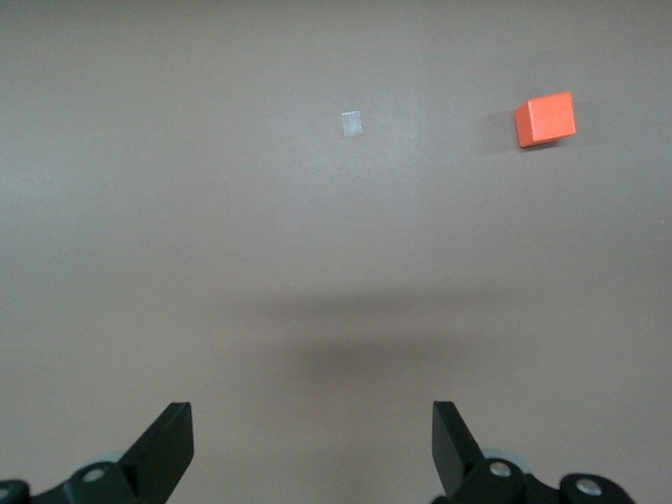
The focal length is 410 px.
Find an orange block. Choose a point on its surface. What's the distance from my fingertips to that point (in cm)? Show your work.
Where the fingertips would meet: pixel (313, 410), depth ≈ 16.4 cm
Orange block: pixel (544, 120), depth ≈ 47.8 cm
Forward = object depth - fingertip depth = 47.8 - 16.4 = 31.4 cm
Right of the fingertips ≈ 25.3 cm
Down from the fingertips ≈ -22.4 cm
Straight-line distance = sqrt(forward^2 + right^2 + down^2) = sqrt(31.4^2 + 25.3^2 + (-22.4)^2) = 46.1 cm
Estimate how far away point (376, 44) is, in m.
0.522
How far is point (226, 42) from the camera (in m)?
0.537
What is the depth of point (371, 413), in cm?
58.6
